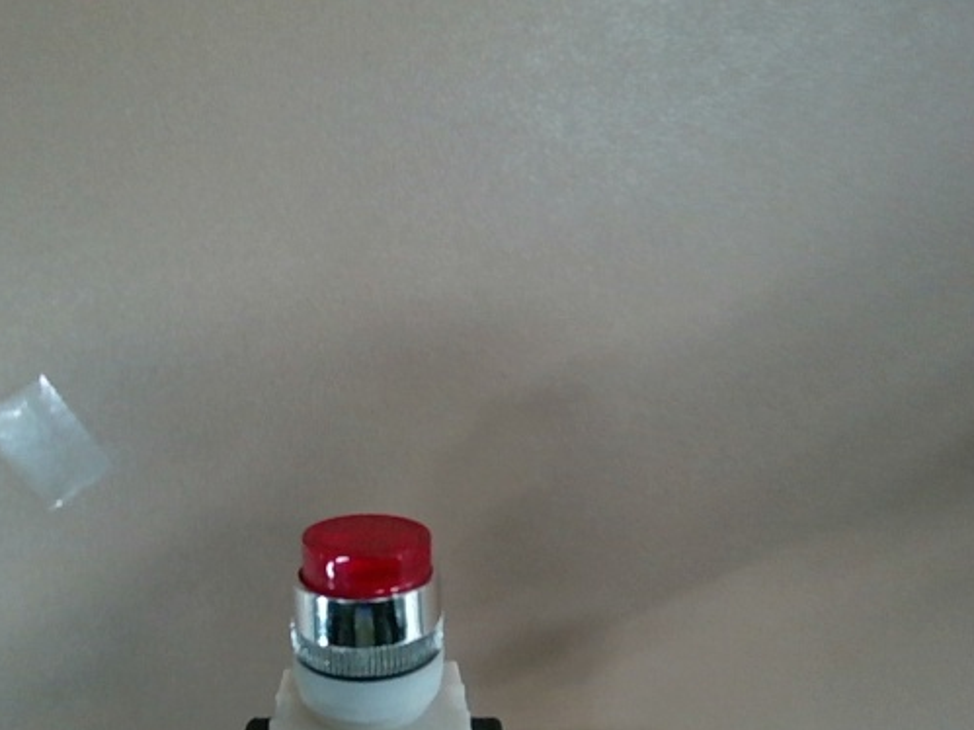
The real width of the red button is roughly 0.022 meters.
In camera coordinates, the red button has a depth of 0.128 meters.
